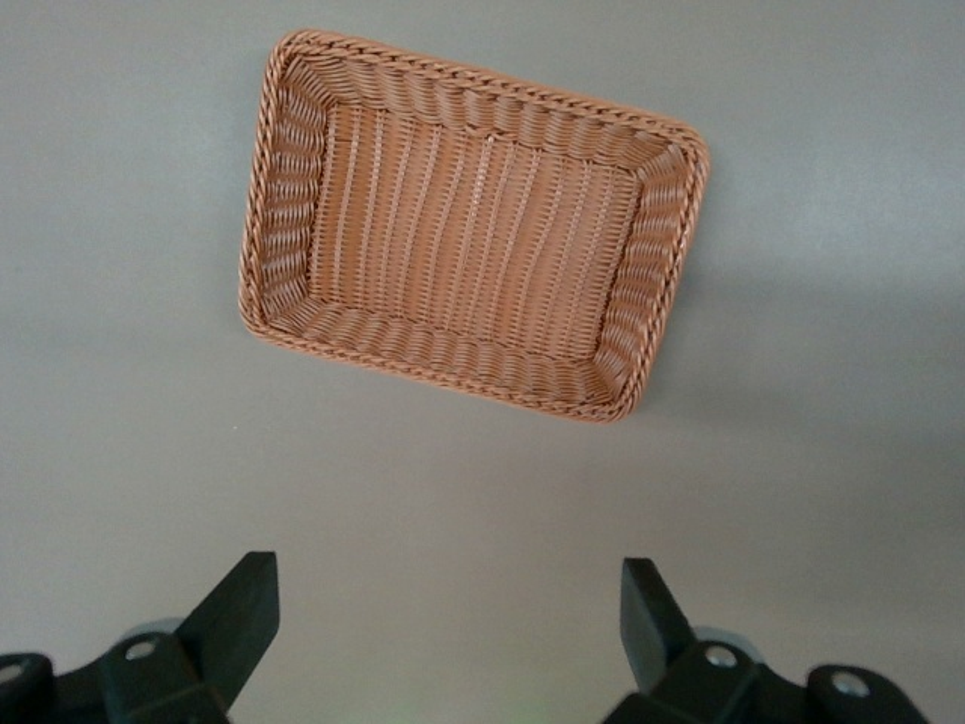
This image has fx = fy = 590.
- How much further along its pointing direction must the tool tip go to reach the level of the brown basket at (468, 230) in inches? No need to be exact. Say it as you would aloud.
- fourteen inches
